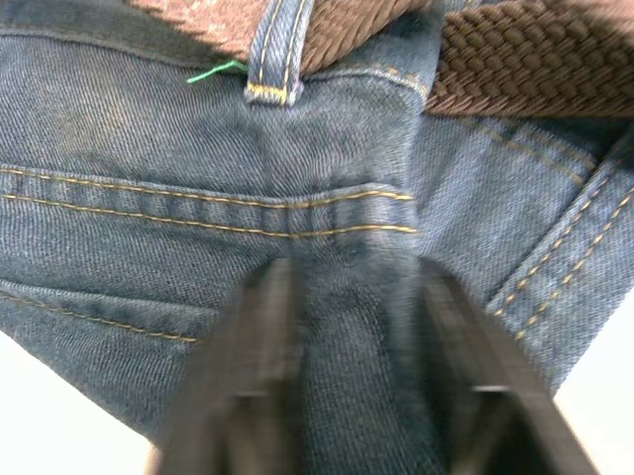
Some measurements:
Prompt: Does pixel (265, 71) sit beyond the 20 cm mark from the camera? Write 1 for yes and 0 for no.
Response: 0

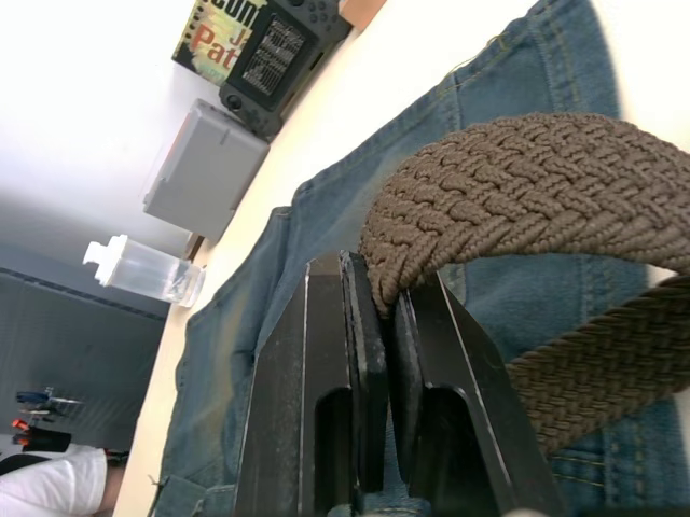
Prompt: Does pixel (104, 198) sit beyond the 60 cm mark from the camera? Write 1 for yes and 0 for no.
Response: 1

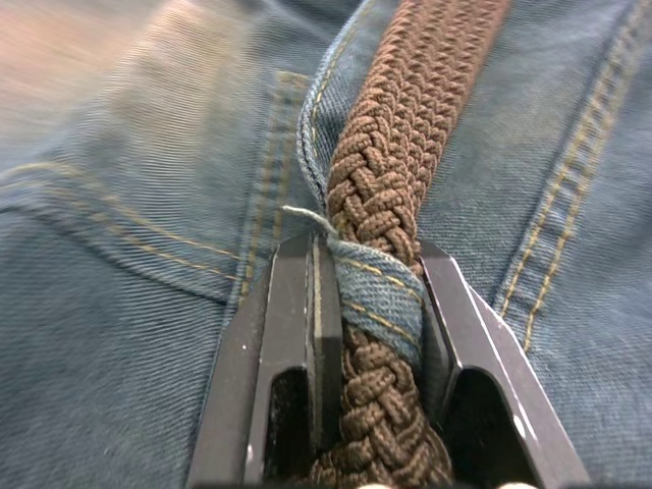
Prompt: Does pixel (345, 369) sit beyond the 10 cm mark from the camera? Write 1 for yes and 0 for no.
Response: 0

